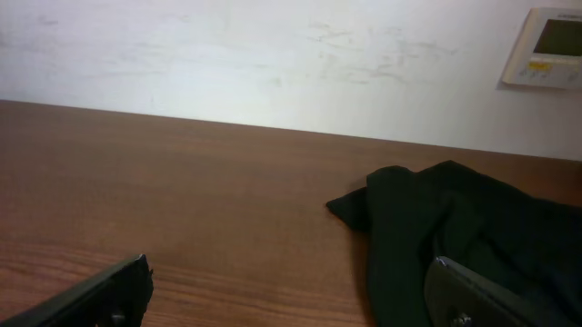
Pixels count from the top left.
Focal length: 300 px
Does this frame include the small white control panel? (yes/no)
=> yes
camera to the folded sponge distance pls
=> folded sponge not visible
In this picture, how far from the camera is point (195, 276)?
=> about 29.4 centimeters
Compute the norm of the vector from point (172, 171) to point (384, 120).
=> about 41.8 centimeters
